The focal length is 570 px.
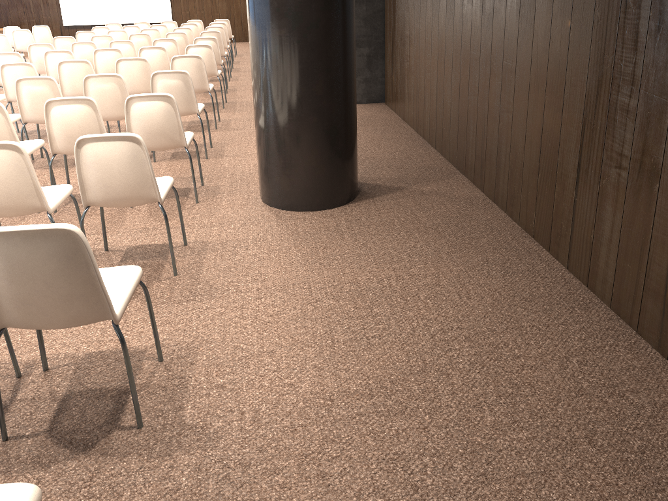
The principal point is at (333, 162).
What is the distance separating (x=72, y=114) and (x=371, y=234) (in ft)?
7.61

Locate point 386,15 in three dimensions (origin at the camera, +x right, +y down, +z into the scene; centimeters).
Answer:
(69, -194, 754)

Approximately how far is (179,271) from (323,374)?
1.32m

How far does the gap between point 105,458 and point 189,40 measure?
975 cm

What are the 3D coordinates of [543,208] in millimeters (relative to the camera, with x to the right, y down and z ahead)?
(1308, 289, 3575)

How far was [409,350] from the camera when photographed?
2.64 m

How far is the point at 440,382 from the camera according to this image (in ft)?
7.97

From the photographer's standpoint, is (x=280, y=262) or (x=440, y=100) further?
(x=440, y=100)

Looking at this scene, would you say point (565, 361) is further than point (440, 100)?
No

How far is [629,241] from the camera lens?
2.73 meters

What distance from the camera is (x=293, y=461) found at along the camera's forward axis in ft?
6.71

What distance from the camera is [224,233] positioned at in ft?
13.0

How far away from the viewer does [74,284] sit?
198 centimetres

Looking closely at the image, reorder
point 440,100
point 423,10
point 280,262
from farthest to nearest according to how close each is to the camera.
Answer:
point 423,10
point 440,100
point 280,262

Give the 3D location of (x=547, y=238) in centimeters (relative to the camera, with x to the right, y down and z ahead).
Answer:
(132, 47, 354)

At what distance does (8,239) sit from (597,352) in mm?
2452

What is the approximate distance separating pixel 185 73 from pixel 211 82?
489 cm

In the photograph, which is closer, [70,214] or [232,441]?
[232,441]

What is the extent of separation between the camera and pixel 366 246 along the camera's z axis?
3.70 meters

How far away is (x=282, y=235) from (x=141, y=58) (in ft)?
11.5

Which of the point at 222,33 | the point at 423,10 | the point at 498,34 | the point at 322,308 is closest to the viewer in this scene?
the point at 322,308

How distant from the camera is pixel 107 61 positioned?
296 inches

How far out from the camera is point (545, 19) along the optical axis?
3.39 m
